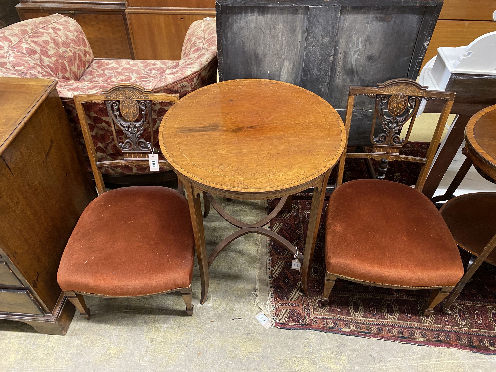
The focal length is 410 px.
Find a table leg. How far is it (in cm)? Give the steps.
Location: (313, 229)
Opposite edges: (306, 295), (327, 171)
Apparent size = sqrt((327 - 306)^2 + (295 - 171)^2) = 126 px
Physical size ≈ 43.7 cm
Depth = focal length * physical size / apparent size = 410 * 43.7 / 126 = 142.2 cm
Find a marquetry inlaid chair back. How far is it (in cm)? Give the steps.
Location: (393, 122)
Opposite edges: (338, 185), (421, 86)
Apparent size = sqrt((421 - 338)^2 + (185 - 86)^2) = 129 px
Physical size ≈ 47.2 cm
Depth = focal length * physical size / apparent size = 410 * 47.2 / 129 = 150.0 cm
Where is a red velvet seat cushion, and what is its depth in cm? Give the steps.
Location: (389, 236)
Opposite edges: (327, 210), (462, 268)
Apparent size = sqrt((462 - 327)^2 + (268 - 210)^2) = 147 px
Physical size ≈ 49.9 cm
Depth = focal length * physical size / apparent size = 410 * 49.9 / 147 = 139.2 cm
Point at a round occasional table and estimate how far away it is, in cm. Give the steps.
Location: (252, 154)
Opposite edges: (170, 164), (345, 138)
Apparent size = sqrt((345 - 170)^2 + (164 - 138)^2) = 177 px
Physical size ≈ 57.2 cm
Depth = focal length * physical size / apparent size = 410 * 57.2 / 177 = 132.5 cm
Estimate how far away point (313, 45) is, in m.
1.692
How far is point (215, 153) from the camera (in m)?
1.260
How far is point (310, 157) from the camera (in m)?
1.246
